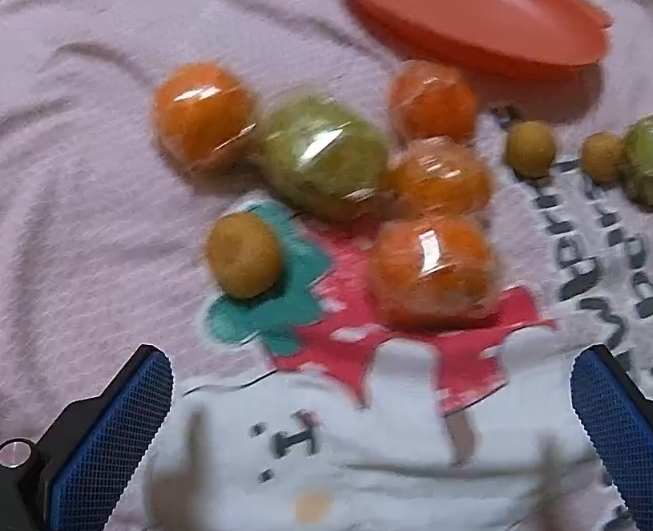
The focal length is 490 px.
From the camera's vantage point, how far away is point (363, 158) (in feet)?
0.520

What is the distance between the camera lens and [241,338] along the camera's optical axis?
0.501 feet

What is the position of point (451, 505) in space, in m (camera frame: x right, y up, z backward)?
(0.038, -0.077, -0.139)

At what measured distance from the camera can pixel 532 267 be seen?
0.178 metres

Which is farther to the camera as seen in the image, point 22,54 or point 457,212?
point 22,54

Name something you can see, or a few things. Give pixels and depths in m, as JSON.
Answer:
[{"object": "orange plate", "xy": [469, 10], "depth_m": 0.248}, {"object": "wrapped green fruit", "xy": [325, 168], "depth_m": 0.156}]

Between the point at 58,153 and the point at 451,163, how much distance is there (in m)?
0.146

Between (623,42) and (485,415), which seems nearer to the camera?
(485,415)

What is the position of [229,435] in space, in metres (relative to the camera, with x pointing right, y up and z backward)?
(-0.029, -0.050, -0.138)

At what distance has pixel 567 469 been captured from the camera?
0.473 ft

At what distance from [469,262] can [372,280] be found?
31 mm

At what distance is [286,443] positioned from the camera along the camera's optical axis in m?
0.139

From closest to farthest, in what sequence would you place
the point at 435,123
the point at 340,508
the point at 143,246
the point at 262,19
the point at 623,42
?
the point at 340,508 → the point at 143,246 → the point at 435,123 → the point at 262,19 → the point at 623,42

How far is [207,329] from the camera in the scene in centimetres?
15.2

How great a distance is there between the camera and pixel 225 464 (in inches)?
5.28

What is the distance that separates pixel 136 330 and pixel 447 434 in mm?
102

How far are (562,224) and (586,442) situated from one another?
0.301ft

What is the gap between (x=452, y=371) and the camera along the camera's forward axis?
0.151 meters
